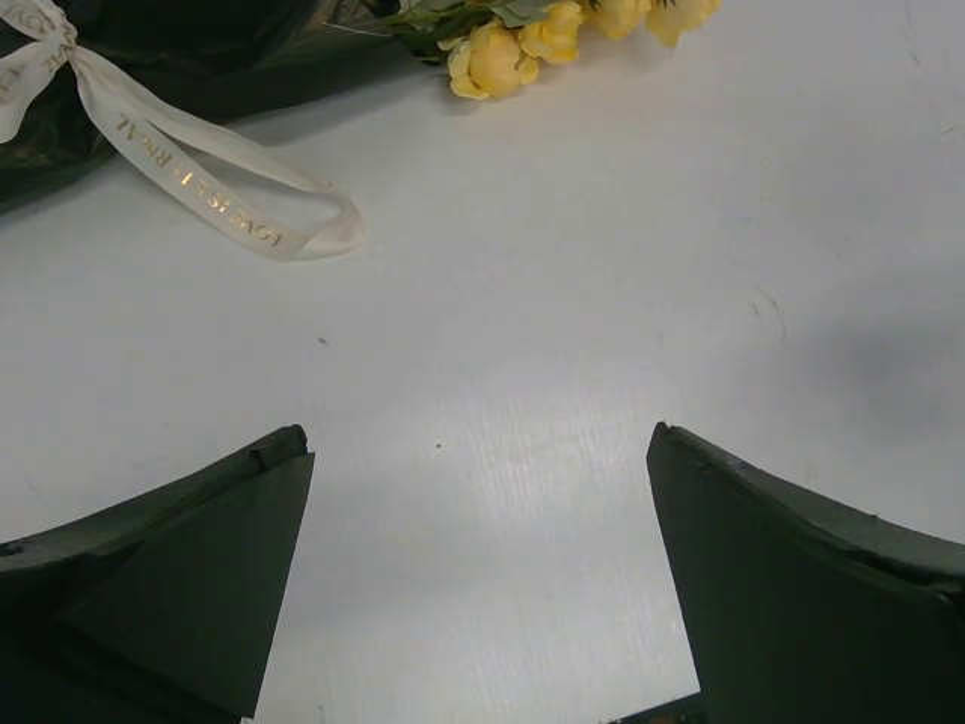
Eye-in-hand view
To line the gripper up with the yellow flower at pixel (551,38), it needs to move 4 centimetres right.
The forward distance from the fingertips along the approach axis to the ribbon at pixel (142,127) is 25 centimetres.
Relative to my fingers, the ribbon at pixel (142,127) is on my left.
